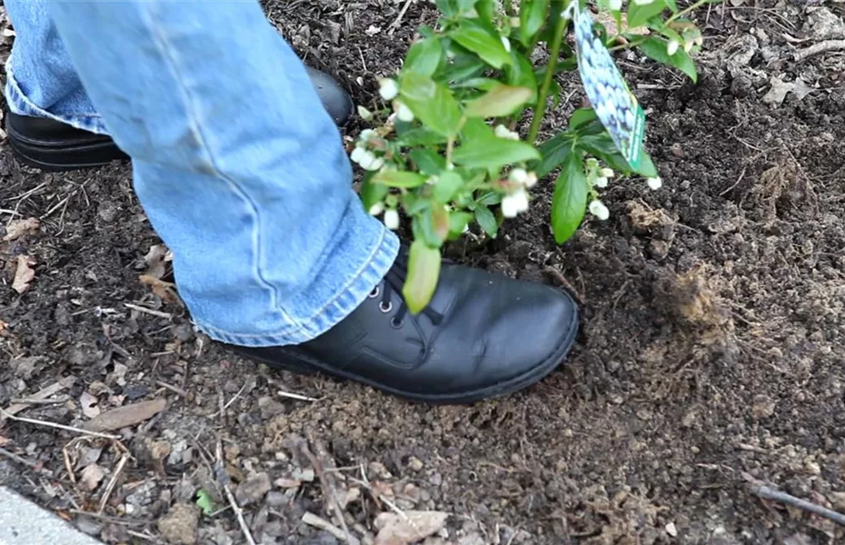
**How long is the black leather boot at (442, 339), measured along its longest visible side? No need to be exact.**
28 centimeters

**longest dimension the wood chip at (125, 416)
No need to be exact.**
7 centimeters

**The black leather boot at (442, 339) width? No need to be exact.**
11 centimeters

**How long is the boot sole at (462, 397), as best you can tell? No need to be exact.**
27 centimeters

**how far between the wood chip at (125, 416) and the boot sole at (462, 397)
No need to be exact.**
28 centimeters

